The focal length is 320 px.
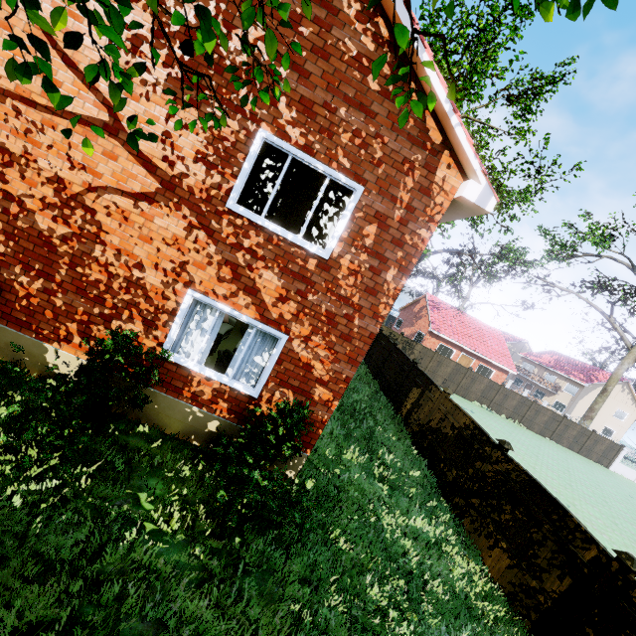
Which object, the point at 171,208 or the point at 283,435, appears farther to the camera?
the point at 283,435

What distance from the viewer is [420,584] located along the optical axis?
568 centimetres

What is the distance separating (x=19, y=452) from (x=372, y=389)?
13321 mm

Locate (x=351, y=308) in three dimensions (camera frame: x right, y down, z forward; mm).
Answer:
(630, -179, 6020)

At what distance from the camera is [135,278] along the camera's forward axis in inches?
224

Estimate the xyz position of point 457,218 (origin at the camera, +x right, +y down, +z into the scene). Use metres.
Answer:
(2.89, -2.07, 6.58)

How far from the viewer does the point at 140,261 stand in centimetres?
564

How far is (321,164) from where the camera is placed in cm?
545

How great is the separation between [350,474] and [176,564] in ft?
15.4

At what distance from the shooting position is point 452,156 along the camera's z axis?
557 centimetres

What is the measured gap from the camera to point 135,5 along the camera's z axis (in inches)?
192

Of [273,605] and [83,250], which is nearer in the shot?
[273,605]

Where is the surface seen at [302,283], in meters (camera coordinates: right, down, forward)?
(-0.28, -0.63, 5.88)

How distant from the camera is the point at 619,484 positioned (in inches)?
965

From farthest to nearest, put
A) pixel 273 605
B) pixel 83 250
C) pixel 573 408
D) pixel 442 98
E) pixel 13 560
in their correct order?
pixel 573 408 > pixel 83 250 > pixel 442 98 > pixel 273 605 > pixel 13 560

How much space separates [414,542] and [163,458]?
5.53m

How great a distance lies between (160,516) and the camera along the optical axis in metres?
4.58

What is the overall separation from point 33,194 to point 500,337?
133ft

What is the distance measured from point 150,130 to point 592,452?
38.7 metres

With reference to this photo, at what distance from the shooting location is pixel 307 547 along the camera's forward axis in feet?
17.5

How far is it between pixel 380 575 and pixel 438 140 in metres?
7.45

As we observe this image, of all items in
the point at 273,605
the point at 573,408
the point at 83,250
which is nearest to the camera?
the point at 273,605
